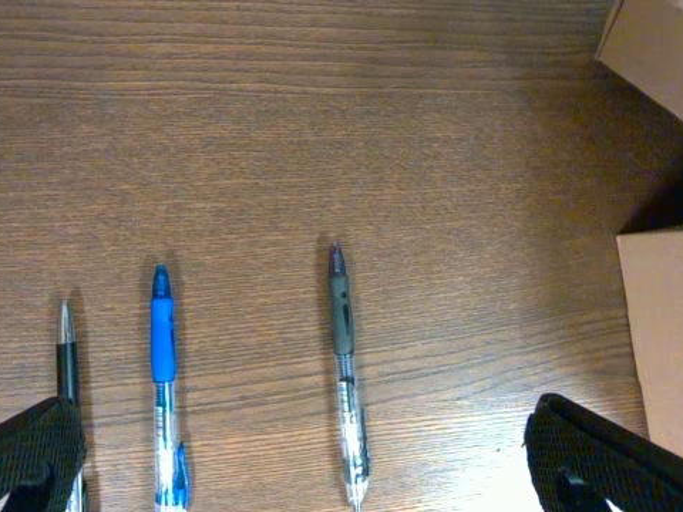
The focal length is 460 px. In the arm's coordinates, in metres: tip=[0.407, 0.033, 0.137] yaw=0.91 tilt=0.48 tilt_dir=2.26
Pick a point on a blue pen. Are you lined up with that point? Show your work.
Blue pen: at (172, 485)
Spot straight below the gripper: (277, 323)
Error right in the picture ≈ -0.051 m
Error up in the picture ≈ -0.081 m
Picture right, in the arm's axes = (cos(yaw), sin(yaw)) = (cos(0.91), sin(0.91)) = (0.614, 0.790)
Picture up, in the arm's axes = (-sin(yaw), cos(yaw)) = (-0.790, 0.614)
Move = error right * picture right + error up * picture up = -0.051 * (0.614, 0.790) + (-0.081) * (-0.790, 0.614) = (0.033, -0.090) m
Goal = tip + move = (0.407, 0.033) + (0.033, -0.090) = (0.440, -0.057) m
Length of the move = sqrt(0.033^2 + (-0.090)^2) = 0.096 m
Lined up (within 0.02 m)? 0.096 >= 0.02, so no
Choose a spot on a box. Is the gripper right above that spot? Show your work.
Box: at (682, 44)
Spot straight below the gripper: (277, 323)
Error right in the picture ≈ 0.175 m
Error up in the picture ≈ 0.131 m
Picture right, in the arm's axes = (cos(yaw), sin(yaw)) = (cos(0.91), sin(0.91)) = (0.614, 0.790)
Picture up, in the arm's axes = (-sin(yaw), cos(yaw)) = (-0.790, 0.614)
Move = error right * picture right + error up * picture up = 0.175 * (0.614, 0.790) + 0.131 * (-0.790, 0.614) = (0.004, 0.219) m
Goal = tip + move = (0.407, 0.033) + (0.004, 0.219) = (0.411, 0.252) m
Length of the move = sqrt(0.004^2 + 0.219^2) = 0.219 m
Lined up (within 0.02 m)? 0.219 >= 0.02, so no
